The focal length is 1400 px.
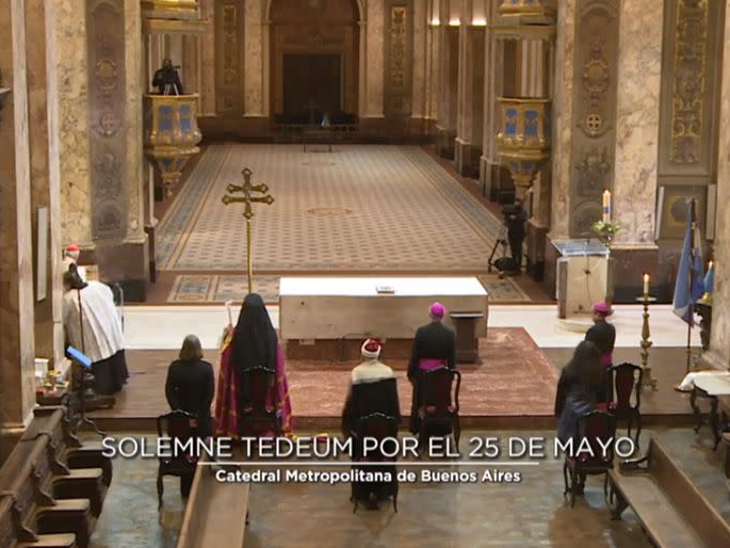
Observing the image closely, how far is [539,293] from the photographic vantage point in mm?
16851

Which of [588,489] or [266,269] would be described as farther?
[266,269]

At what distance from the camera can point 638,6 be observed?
15.8 meters

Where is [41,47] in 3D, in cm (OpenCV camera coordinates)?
(-258, -180, 1115)

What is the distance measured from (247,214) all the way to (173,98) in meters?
5.03

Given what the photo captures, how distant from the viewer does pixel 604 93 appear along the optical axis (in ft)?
52.8

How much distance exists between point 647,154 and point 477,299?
4076mm

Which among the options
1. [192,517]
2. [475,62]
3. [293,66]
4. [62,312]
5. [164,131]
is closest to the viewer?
[192,517]

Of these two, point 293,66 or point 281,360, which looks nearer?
point 281,360

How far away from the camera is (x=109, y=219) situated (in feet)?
51.9

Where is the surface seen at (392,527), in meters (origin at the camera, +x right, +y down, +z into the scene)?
(0.19, 1.70, 9.42)

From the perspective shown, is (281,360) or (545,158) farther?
(545,158)

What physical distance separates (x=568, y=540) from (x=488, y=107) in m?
16.0

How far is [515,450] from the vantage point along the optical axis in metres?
11.1

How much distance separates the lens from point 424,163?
1186 inches

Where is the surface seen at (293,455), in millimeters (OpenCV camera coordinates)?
(-541, 1378, 10631)

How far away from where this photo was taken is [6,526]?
7.77 metres

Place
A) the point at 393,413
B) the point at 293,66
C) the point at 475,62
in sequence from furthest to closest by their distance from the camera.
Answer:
the point at 293,66 → the point at 475,62 → the point at 393,413

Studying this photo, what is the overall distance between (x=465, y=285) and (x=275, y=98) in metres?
23.2

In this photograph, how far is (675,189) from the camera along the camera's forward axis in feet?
53.8

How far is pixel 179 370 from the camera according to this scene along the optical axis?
986 cm

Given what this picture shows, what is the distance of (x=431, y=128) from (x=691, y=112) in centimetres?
1873

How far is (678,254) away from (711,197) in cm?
315
